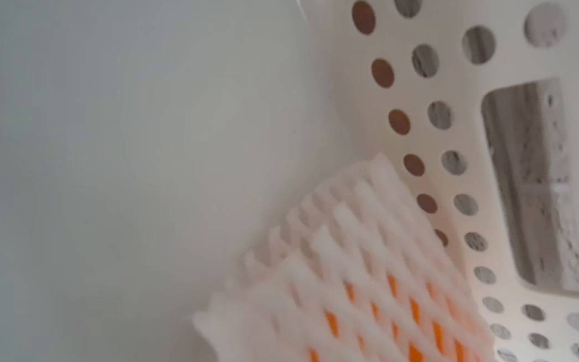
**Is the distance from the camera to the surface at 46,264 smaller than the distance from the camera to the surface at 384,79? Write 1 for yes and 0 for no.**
1

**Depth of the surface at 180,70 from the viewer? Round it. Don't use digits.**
Ten centimetres.

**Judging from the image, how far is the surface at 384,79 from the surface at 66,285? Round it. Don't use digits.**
Ten centimetres.

